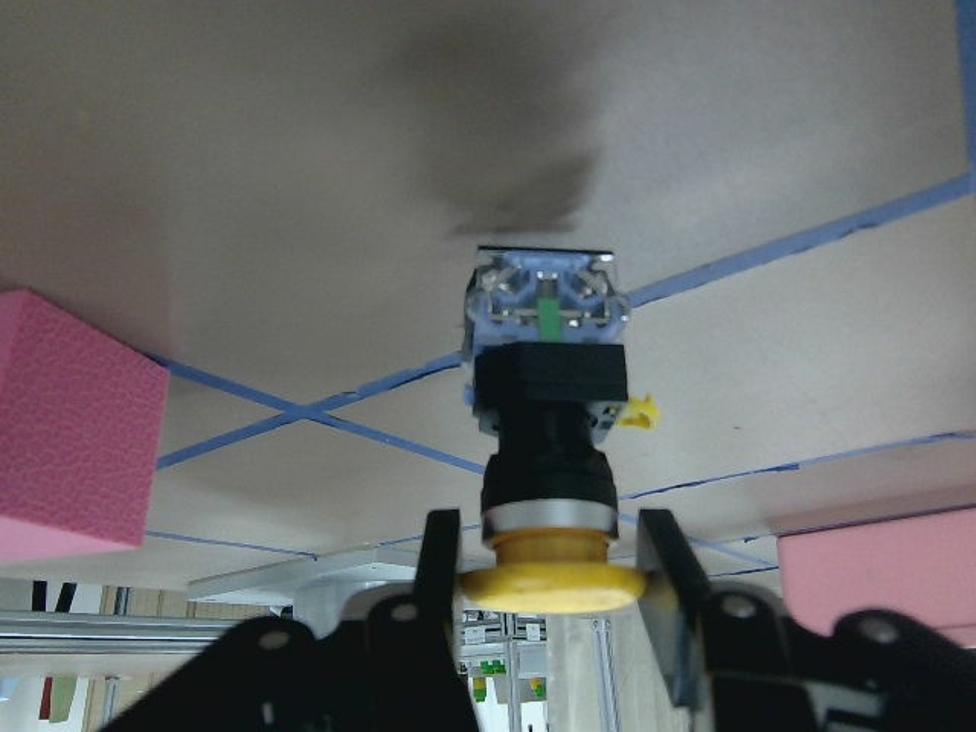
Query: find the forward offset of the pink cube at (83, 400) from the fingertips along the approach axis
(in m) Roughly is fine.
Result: Along the gripper's pointing direction, the pink cube at (83, 400) lies ahead of the fingertips by 0.04 metres.
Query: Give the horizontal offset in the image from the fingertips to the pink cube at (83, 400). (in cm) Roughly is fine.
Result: The left/right gap between the gripper fingers and the pink cube at (83, 400) measures 13 centimetres to the left.
